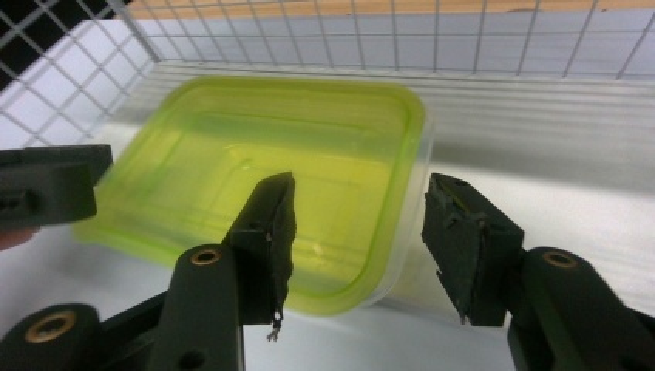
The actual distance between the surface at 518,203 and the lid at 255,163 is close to 5.9 inches.
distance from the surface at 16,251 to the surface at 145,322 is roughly 10.5 inches
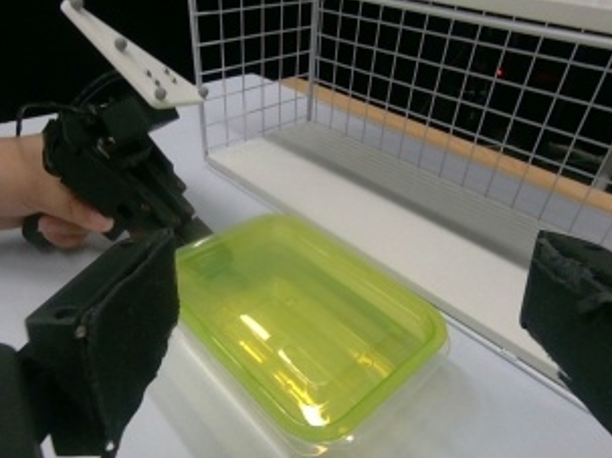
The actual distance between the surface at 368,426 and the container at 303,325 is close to 3.0 inches.
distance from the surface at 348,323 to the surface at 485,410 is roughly 3.7 inches
